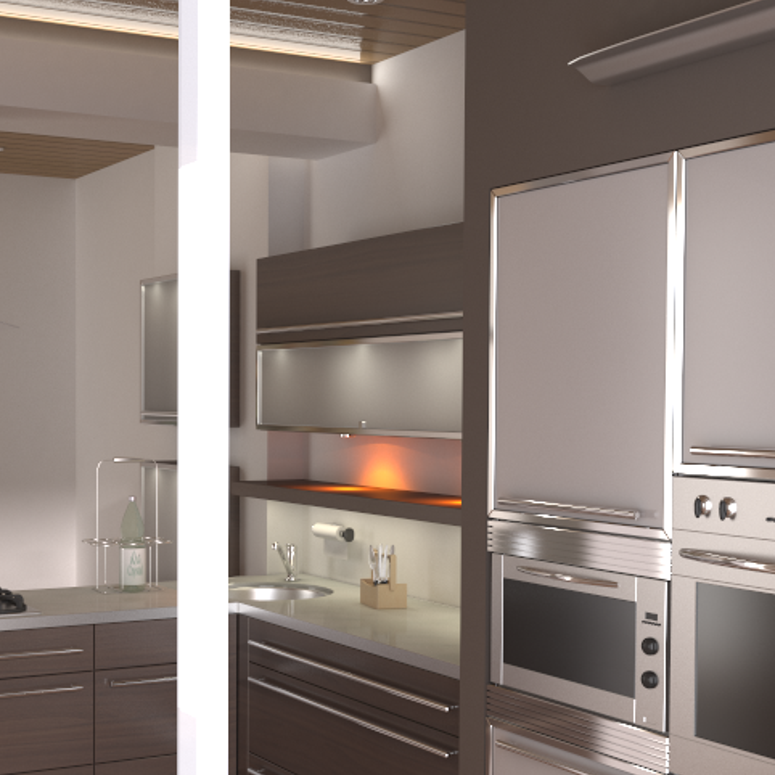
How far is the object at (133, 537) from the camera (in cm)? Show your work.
Edge pixels: (132, 496), (135, 591)
Physical size ~ 32.1 cm
Size in pixels = sqrt((135 - 132)**2 + (591 - 496)**2) = 95 px
Focal length ~ 1430 px
Distance = focal length * physical size / size in pixels = 1430 * 32.1 / 95 = 483.2 cm
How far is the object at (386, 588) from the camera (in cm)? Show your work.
Edge pixels: (390, 545), (390, 609)
Physical size ~ 20.2 cm
Size in pixels = 609 - 545 = 64 px
Distance = focal length * physical size / size in pixels = 1430 * 20.2 / 64 = 451.3 cm
